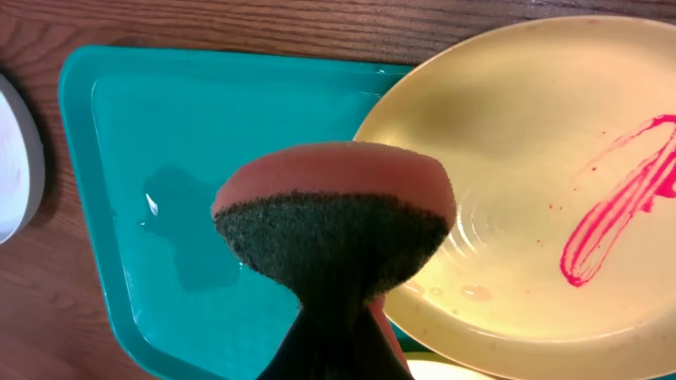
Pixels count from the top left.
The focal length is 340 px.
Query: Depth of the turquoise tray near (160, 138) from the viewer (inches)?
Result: 10.0
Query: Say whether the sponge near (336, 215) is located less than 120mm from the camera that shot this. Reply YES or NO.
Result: YES
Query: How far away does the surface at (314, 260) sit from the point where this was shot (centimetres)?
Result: 6.9
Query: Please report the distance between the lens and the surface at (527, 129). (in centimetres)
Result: 15.8
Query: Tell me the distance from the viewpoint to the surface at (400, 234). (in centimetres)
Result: 6.9
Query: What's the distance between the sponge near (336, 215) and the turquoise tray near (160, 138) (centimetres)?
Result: 23.2
